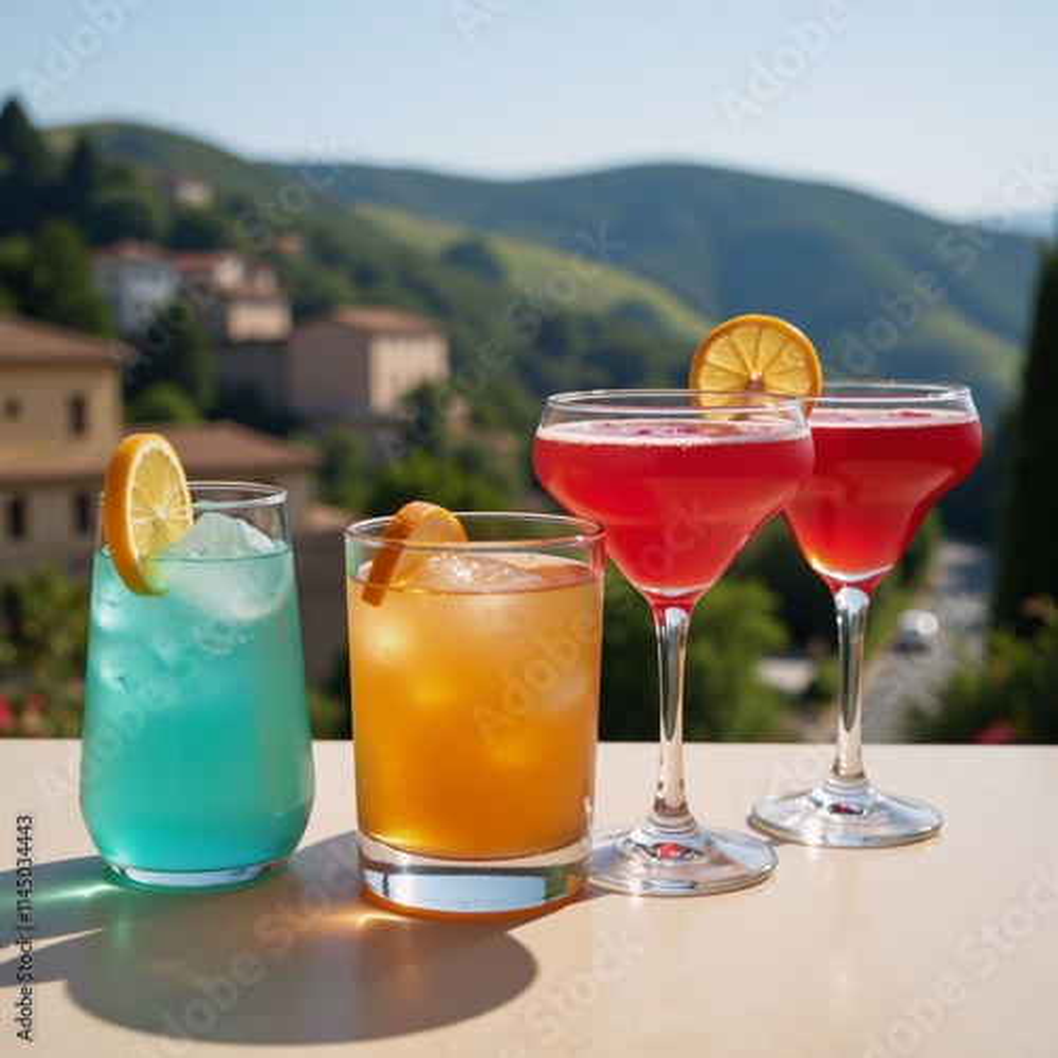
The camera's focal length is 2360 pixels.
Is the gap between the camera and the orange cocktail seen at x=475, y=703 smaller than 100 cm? yes
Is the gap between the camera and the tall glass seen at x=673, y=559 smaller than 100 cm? yes
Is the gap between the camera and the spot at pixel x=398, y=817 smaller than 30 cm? no
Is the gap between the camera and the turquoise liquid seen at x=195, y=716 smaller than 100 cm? yes
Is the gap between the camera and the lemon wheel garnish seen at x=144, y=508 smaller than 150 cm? yes
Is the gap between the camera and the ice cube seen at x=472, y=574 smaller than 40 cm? no
